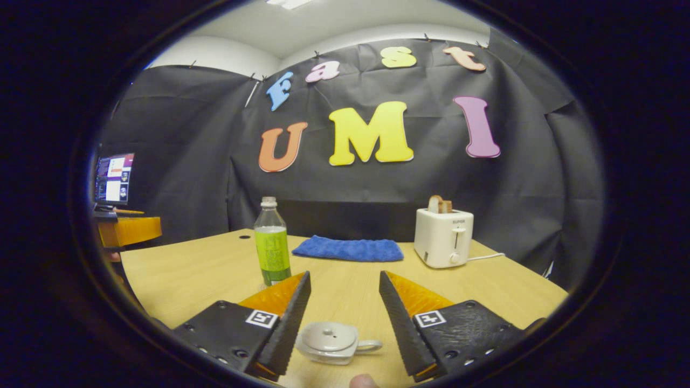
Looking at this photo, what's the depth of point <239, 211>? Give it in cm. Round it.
93 cm
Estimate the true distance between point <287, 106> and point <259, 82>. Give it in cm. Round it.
70 cm
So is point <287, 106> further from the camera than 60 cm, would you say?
yes
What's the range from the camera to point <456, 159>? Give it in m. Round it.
0.53 m
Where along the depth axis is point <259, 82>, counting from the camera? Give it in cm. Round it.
103 cm
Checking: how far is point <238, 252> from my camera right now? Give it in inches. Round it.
18 in
